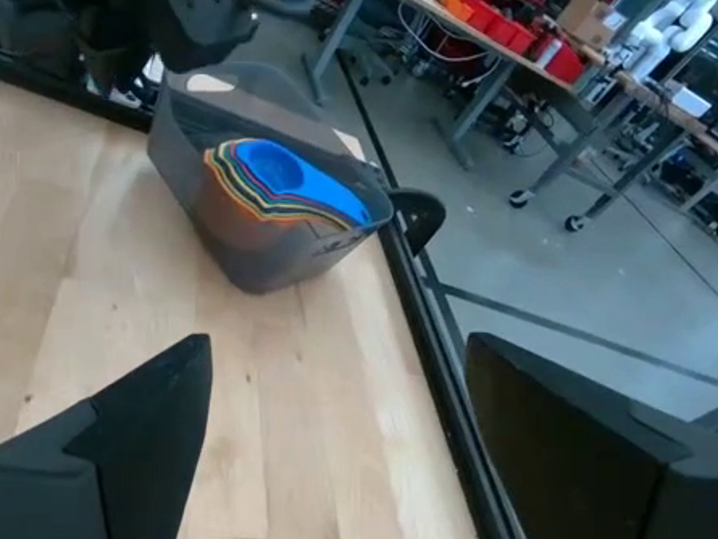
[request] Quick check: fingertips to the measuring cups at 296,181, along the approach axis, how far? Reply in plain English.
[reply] 29.8 cm or so.
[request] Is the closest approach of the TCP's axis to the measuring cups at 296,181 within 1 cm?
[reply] No
